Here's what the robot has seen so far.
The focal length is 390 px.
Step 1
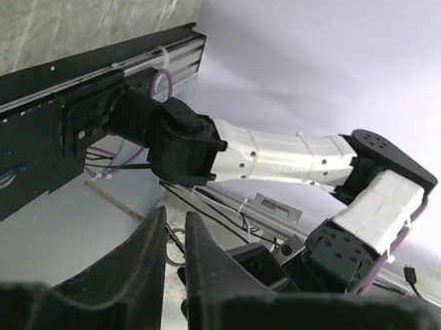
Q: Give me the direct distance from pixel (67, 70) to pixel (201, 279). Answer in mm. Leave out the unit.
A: 375
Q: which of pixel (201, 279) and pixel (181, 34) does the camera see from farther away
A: pixel (181, 34)
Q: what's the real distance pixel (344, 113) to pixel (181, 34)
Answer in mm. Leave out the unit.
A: 314
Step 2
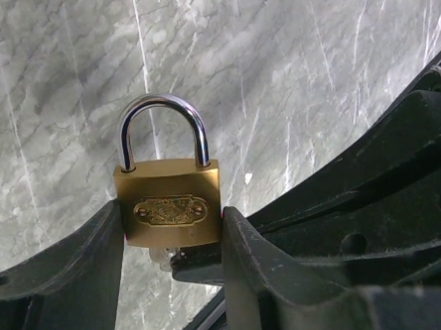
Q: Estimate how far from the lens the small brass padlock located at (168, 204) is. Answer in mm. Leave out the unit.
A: 134
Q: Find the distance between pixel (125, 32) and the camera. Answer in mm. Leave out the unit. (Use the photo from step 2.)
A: 206
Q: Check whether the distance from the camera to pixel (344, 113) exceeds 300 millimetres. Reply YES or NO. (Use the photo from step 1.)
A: YES.
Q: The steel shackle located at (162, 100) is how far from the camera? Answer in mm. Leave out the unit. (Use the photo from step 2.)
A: 123
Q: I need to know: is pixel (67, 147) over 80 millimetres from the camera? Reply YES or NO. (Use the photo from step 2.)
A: YES.
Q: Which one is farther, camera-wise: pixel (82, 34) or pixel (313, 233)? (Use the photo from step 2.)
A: pixel (82, 34)
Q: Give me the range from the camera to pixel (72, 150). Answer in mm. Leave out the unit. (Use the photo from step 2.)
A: 205
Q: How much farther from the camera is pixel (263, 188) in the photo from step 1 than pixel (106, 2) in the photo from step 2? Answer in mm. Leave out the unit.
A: 645
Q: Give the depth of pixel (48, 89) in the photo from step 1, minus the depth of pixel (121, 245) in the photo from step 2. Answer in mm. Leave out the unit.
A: 254
